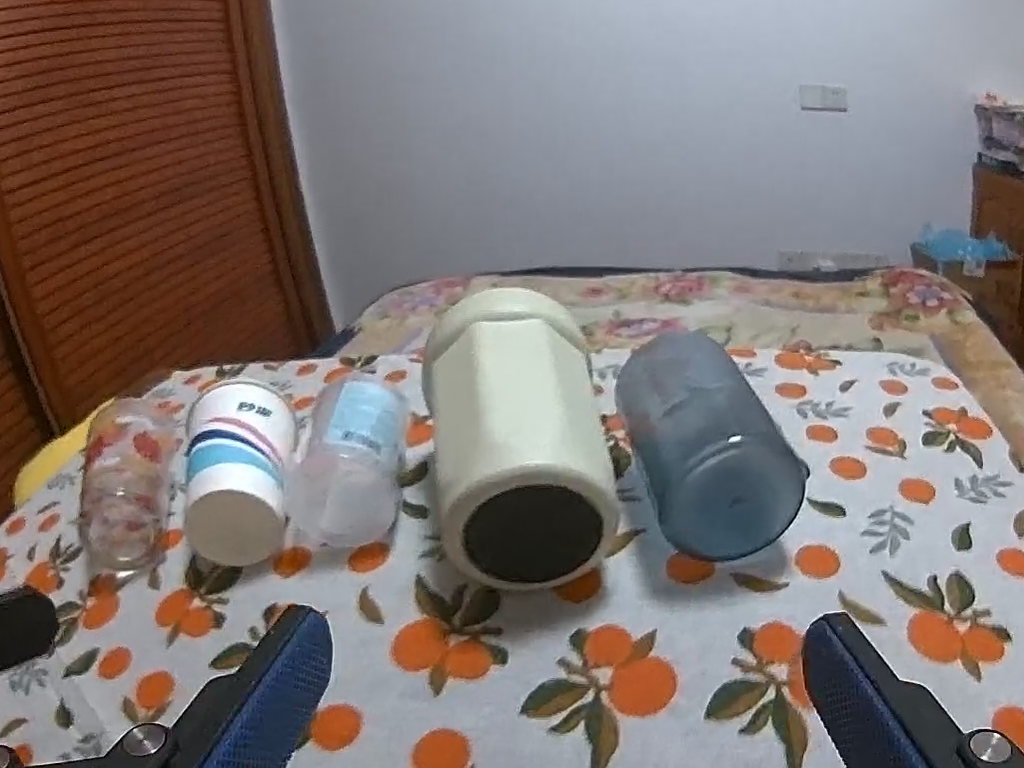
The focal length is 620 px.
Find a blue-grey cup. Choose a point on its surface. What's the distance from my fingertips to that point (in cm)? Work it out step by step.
Where the fingertips would meet: pixel (573, 610), depth ≈ 12.9 cm
Blue-grey cup: pixel (709, 444), depth ≈ 23.2 cm
Forward = object depth - fingertip depth = 23.2 - 12.9 = 10.3 cm
Right of the fingertips ≈ 5.3 cm
Down from the fingertips ≈ -3.5 cm
Distance = √(forward² + right² + down²) = √(10.3² + 5.3² + (-3.5)²) = 12.1 cm
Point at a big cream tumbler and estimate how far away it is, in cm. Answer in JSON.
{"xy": [519, 439], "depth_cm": 22.3}
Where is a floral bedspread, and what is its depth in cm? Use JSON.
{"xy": [784, 299], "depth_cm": 123.5}
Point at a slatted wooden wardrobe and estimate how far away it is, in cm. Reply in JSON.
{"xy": [85, 129], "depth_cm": 66.6}
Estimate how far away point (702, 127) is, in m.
1.863
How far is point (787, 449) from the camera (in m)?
0.230
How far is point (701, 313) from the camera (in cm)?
120.4
